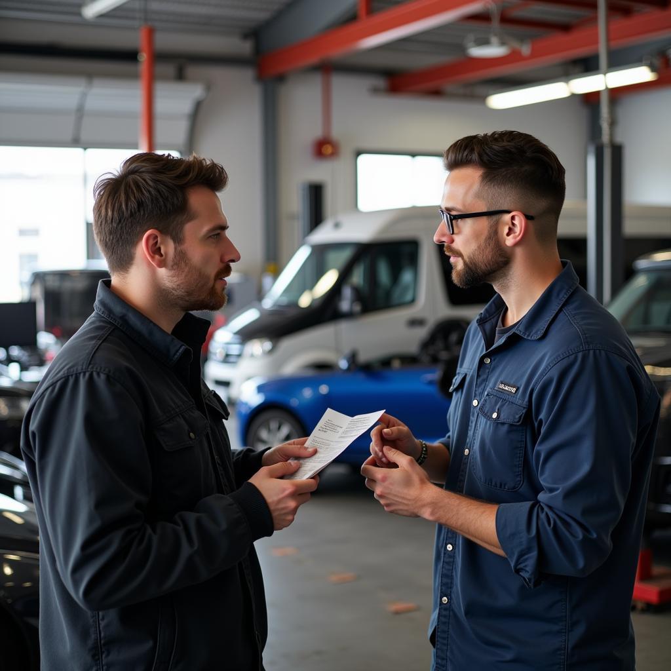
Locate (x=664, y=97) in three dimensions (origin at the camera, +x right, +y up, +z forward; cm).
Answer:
(676, 490, 1861)

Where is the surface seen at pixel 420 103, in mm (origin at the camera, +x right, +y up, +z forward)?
(1748, 4786, 18641)

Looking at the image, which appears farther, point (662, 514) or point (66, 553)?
point (662, 514)

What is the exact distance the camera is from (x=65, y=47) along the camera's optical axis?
15102 mm

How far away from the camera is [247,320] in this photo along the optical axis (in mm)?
10164

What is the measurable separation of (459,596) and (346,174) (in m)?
16.1

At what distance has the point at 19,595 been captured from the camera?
2.99 metres

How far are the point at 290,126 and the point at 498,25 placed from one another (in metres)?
5.22

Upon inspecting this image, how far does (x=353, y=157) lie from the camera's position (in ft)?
58.7

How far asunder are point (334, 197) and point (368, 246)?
7885 mm

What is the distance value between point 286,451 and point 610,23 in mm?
12937

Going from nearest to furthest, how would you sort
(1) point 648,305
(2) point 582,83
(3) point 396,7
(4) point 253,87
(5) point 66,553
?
(5) point 66,553
(1) point 648,305
(2) point 582,83
(3) point 396,7
(4) point 253,87

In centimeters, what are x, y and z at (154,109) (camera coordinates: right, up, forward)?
(-310, 388, 1550)

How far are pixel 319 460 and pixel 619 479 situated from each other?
0.68 meters

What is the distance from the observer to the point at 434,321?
33.6 feet

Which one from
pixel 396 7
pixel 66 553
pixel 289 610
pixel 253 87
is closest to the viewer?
pixel 66 553

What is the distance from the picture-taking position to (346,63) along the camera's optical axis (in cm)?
1762

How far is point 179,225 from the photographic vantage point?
203cm

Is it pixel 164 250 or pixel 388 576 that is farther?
pixel 388 576

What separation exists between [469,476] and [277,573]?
3.53m

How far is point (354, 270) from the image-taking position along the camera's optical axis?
32.9 feet

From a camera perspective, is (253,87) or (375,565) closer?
(375,565)

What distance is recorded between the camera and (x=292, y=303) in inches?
401
